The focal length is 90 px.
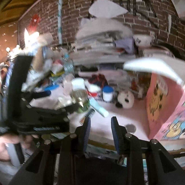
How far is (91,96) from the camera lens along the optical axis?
279 mm

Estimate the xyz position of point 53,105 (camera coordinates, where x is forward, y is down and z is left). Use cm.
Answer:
(26.3, 3.9, 12.9)

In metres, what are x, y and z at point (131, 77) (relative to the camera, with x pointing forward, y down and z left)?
(0.343, -0.066, -0.166)

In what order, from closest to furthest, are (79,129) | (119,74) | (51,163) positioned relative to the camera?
(51,163) → (79,129) → (119,74)

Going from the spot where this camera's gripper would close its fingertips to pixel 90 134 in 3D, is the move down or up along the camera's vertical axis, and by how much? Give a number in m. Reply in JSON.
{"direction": "down", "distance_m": 0.048}

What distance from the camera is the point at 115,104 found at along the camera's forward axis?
0.239 meters

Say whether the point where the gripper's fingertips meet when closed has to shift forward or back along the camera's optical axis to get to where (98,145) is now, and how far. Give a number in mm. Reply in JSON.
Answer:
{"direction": "forward", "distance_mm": 29}

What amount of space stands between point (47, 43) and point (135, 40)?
0.411 metres

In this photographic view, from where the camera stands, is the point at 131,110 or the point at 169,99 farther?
the point at 131,110

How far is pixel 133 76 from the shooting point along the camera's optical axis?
1.149ft

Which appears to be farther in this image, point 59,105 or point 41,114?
point 59,105

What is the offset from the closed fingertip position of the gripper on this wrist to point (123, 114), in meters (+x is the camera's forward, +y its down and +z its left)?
(0.080, 0.013, -0.065)

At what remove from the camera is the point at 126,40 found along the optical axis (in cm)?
35.4

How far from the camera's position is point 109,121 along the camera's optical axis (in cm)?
19.3

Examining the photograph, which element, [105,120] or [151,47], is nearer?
[105,120]

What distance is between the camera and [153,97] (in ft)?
0.507

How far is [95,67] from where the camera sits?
38.4cm

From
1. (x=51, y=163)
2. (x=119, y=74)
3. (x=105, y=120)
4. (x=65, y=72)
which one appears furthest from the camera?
(x=65, y=72)

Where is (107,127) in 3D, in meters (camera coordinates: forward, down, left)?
(0.182, 0.078, -0.034)

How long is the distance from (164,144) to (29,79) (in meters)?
0.491

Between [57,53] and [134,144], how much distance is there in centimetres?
69.2

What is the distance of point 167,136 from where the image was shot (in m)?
0.103

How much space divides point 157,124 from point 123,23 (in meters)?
0.718

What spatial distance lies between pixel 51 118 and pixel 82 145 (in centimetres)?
6.6

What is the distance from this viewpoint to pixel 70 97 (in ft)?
0.942

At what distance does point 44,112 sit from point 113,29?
541 mm

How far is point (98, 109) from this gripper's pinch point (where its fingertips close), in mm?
89
